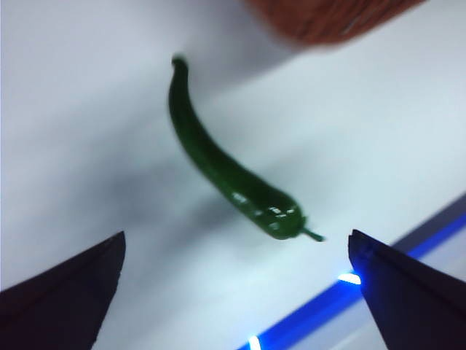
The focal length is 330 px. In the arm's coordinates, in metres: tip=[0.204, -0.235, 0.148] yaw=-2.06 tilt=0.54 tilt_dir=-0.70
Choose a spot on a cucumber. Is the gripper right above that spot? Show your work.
Cucumber: pixel (229, 171)
Going straight down, the gripper lands at: (218, 237)
Error right in the picture: about 0.005 m
Error up in the picture: about 0.046 m
Picture right, in the arm's axes = (cos(yaw), sin(yaw)) = (cos(-2.06), sin(-2.06)) = (-0.470, -0.883)
Picture up, in the arm's axes = (-sin(yaw), cos(yaw)) = (0.883, -0.470)
Move = error right * picture right + error up * picture up = 0.005 * (-0.470, -0.883) + 0.046 * (0.883, -0.470) = (0.038, -0.026) m
Goal = tip + move = (0.204, -0.235) + (0.038, -0.026) = (0.242, -0.261) m
Length of the move = sqrt(0.038^2 + (-0.026)^2) = 0.046 m
Lined up (within 0.02 m)? 0.046 >= 0.02, so no
